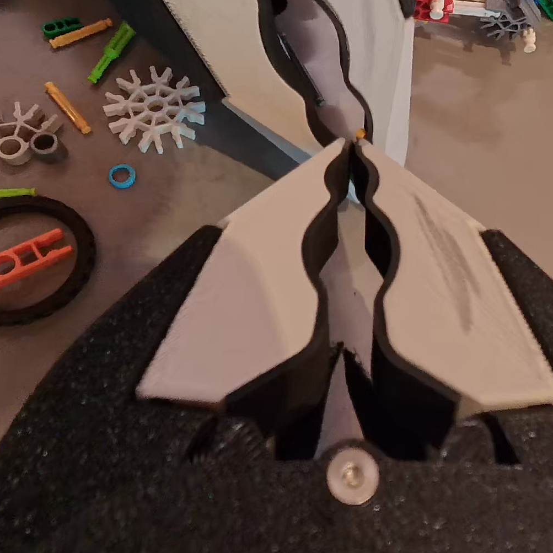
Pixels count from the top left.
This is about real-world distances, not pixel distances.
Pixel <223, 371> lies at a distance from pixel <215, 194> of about 4.8 inches.
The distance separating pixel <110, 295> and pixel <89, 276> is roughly 0.4 inches.
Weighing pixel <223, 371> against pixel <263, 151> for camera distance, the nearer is pixel <223, 371>.
